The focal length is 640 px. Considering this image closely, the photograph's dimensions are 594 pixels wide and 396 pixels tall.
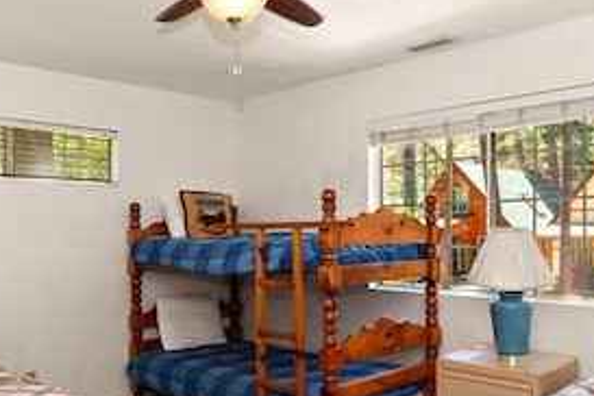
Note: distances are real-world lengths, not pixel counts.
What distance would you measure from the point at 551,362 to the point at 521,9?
67.0 inches

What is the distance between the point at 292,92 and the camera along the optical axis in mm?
4738

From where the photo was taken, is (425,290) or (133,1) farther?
(425,290)

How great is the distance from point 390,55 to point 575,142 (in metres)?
1.19

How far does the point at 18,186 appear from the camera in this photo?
4051 mm

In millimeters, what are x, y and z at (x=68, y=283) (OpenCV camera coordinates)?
(-1497, 575, 4202)

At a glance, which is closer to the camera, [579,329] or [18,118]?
[579,329]

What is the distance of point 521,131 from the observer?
11.8 feet

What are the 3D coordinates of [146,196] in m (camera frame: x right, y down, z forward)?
(-1.07, 0.00, 4.60)

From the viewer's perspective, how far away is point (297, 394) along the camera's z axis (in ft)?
10.6

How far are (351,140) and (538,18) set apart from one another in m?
1.47

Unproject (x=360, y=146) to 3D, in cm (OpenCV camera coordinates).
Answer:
(42, -33, 426)

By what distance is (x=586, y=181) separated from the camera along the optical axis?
331 cm

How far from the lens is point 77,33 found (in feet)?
11.3

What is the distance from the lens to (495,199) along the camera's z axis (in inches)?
146

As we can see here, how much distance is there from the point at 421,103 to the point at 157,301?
225 cm

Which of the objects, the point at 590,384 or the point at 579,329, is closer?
the point at 590,384

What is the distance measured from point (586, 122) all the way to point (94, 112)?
3.06 m

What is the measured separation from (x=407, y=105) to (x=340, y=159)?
64cm

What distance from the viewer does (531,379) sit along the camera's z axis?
9.04ft

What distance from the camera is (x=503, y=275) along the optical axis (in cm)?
305

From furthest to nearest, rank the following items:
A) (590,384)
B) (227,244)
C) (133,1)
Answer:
(227,244) → (133,1) → (590,384)

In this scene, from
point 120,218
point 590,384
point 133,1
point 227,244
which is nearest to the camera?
point 590,384
